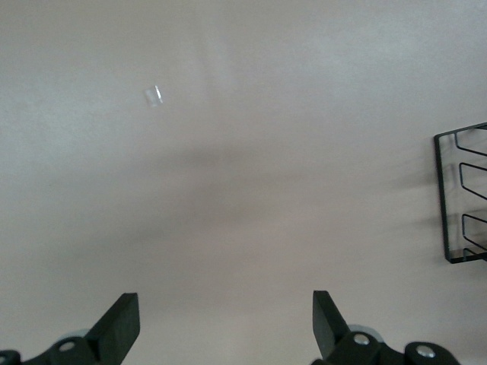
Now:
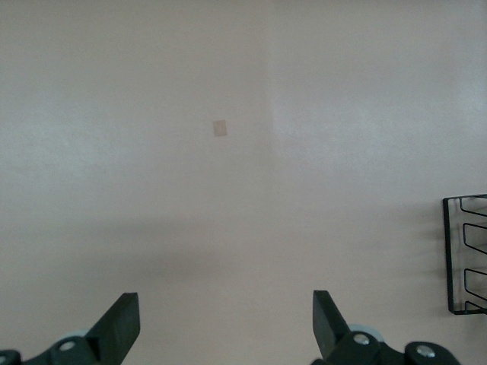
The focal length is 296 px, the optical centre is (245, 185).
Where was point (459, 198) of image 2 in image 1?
[455, 133]
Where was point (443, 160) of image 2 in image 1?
[431, 88]
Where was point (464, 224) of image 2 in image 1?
[460, 164]
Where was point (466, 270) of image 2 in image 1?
[463, 215]
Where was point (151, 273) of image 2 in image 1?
[122, 261]
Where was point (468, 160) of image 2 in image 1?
[465, 81]
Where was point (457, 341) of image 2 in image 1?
[456, 288]
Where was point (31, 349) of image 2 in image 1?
[35, 339]
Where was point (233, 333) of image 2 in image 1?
[216, 306]
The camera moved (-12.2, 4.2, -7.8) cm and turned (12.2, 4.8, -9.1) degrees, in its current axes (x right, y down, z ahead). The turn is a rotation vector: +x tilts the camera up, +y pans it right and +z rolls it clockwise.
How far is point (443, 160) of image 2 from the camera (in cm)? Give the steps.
Match in image 1: (431, 88)
Lens distortion: small
Without the rotation = (431, 88) rotated by (-12.2, -4.8, 9.1) degrees = (400, 183)
Disparity in x = 400 - 443 = -43 px
Pixels from centre = 400 - 245 = 155 px
Depth = (focal length × move right - pixels from centre × move ahead) / disparity = (296 × (-12.2) - 155 × (-7.8)) / (-43) = (-3611.2 - (-1209)) / (-43) = -2402.2 / (-43) = 55.9 cm
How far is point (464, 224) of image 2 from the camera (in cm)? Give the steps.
Match in image 1: (460, 164)
Lens distortion: small
Without the rotation = (460, 164) rotated by (-12.2, -4.8, 9.1) degrees = (424, 258)
Disparity in x = 424 - 464 = -40 px
Pixels from centre = 424 - 245 = 179 px
Depth = (focal length × move right - pixels from centre × move ahead) / disparity = (296 × (-12.2) - 179 × (-7.8)) / (-40) = (-3611.2 - (-1396.2)) / (-40) = -2215 / (-40) = 55.4 cm
